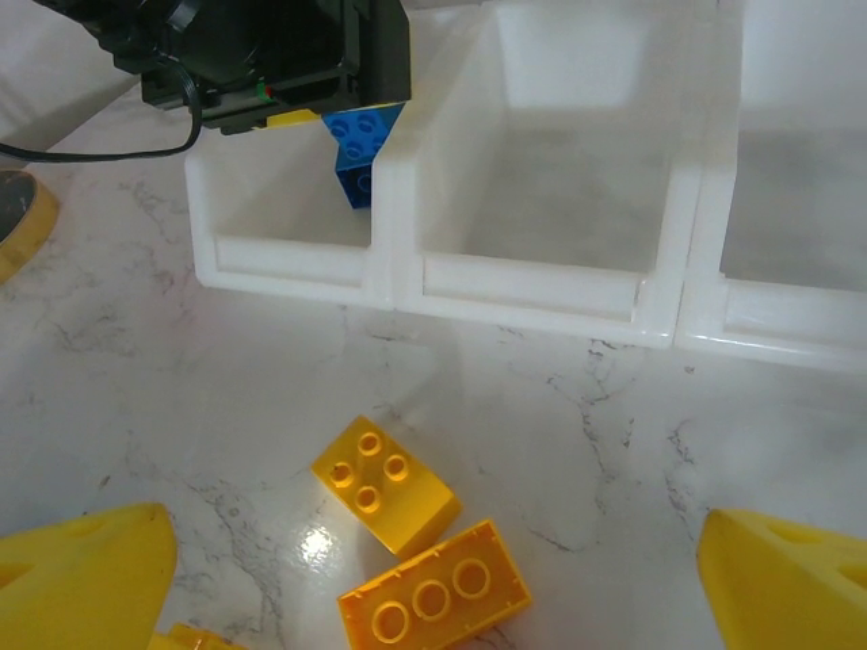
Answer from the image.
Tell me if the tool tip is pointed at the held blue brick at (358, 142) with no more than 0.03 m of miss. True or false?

False

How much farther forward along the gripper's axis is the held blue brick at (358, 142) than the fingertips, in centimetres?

25.2 cm

